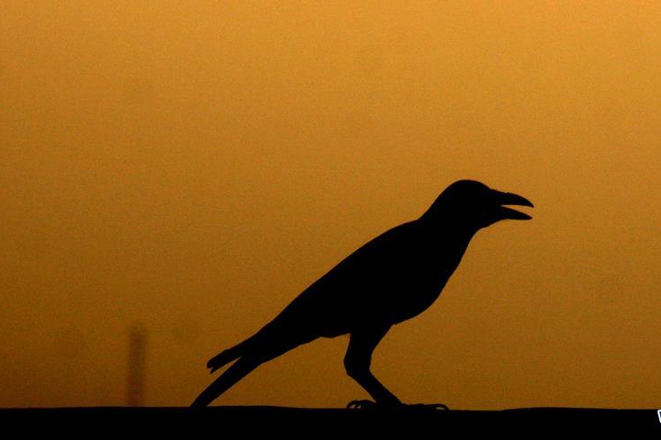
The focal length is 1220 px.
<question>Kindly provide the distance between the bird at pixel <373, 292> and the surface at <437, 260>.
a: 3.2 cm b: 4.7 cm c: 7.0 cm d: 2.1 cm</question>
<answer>c: 7.0 cm</answer>
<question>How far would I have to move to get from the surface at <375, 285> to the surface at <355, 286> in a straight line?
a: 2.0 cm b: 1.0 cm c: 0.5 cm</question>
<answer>a: 2.0 cm</answer>
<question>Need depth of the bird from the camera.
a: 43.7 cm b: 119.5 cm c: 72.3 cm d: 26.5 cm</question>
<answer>b: 119.5 cm</answer>
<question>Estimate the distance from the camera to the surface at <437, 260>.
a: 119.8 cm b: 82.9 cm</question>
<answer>a: 119.8 cm</answer>
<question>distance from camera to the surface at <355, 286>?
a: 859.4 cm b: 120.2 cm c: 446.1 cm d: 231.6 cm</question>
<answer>b: 120.2 cm</answer>
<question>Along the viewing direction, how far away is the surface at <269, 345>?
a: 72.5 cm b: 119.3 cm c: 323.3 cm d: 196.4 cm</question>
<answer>b: 119.3 cm</answer>
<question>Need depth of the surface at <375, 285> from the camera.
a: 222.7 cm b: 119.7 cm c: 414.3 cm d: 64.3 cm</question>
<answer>b: 119.7 cm</answer>
